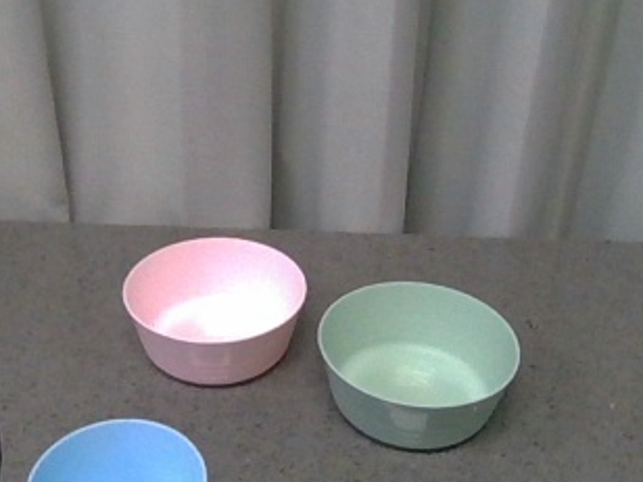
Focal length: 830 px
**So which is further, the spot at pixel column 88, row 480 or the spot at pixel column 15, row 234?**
spot at pixel column 15, row 234

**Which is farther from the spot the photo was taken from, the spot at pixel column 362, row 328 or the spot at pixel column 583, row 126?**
spot at pixel column 583, row 126

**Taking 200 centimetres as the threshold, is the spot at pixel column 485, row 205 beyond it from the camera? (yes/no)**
No

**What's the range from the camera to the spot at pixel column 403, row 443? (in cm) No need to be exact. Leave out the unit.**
48

